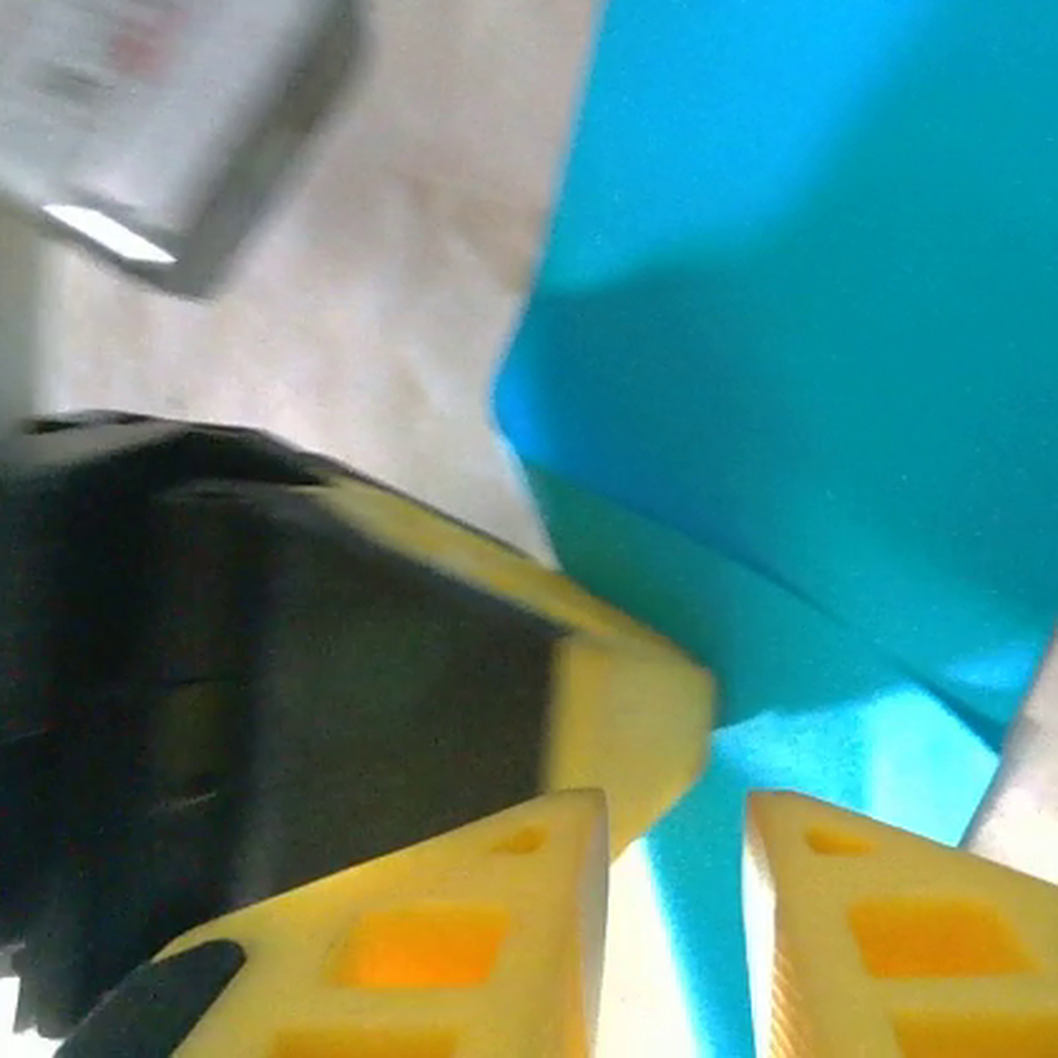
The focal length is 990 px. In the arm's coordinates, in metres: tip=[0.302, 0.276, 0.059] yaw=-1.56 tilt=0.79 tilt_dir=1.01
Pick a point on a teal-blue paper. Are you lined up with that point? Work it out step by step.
Teal-blue paper: pixel (931, 114)
Where the gripper would land if lowered vertically: (910, 718)
Gap right in the image ≈ 0.003 m
Gap up in the image ≈ 0.077 m
Image right, in the arm's axes = (cos(yaw), sin(yaw)) = (cos(-1.56), sin(-1.56)) = (0.011, -1.000)
Image up, in the arm's axes = (-sin(yaw), cos(yaw)) = (1.000, 0.011)
Move = gap right * image right + gap up * image up = 0.003 * (0.011, -1.000) + 0.077 * (1.000, 0.011) = (0.077, -0.002) m
Goal = tip + move = (0.302, 0.276) + (0.077, -0.002) = (0.379, 0.274) m
Distance to move = sqrt(0.077^2 + (-0.002)^2) = 0.077 m
Lined up (within 0.02 m)? 0.077 >= 0.02, so no
